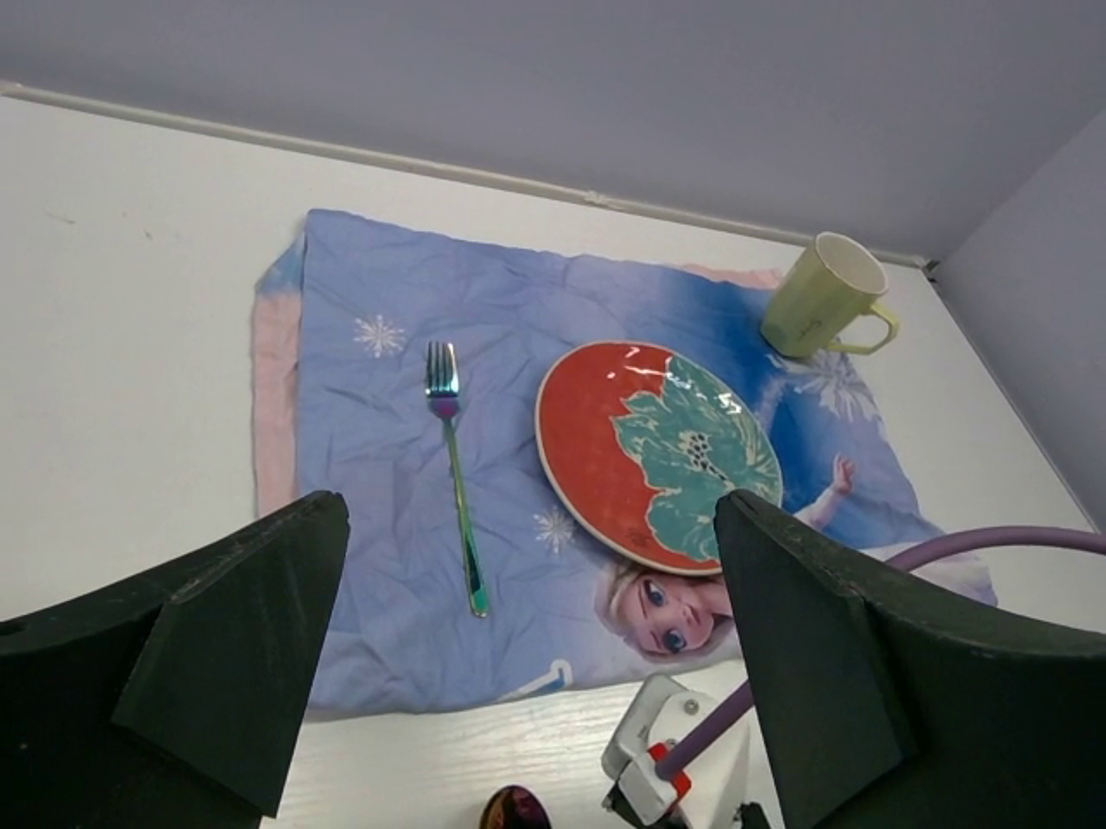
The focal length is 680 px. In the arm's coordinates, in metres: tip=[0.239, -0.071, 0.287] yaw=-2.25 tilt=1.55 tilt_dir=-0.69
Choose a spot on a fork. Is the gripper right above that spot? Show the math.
Fork: at (443, 380)
Going straight down, the gripper lands at: (372, 758)
Error right in the picture ≈ 0.009 m
Error up in the picture ≈ 0.262 m
Picture right, in the arm's axes = (cos(yaw), sin(yaw)) = (cos(-2.25), sin(-2.25)) = (-0.628, -0.778)
Picture up, in the arm's axes = (-sin(yaw), cos(yaw)) = (0.778, -0.628)
Move = error right × picture right + error up × picture up = 0.009 × (-0.628, -0.778) + 0.262 × (0.778, -0.628) = (0.198, -0.172) m
New position = tip + move = (0.239, -0.071) + (0.198, -0.172) = (0.437, -0.243) m
Distance to move = √(0.198² + (-0.172)²) = 0.262 m
Lined up (within 0.02 m)? 0.262 ≥ 0.02, so no
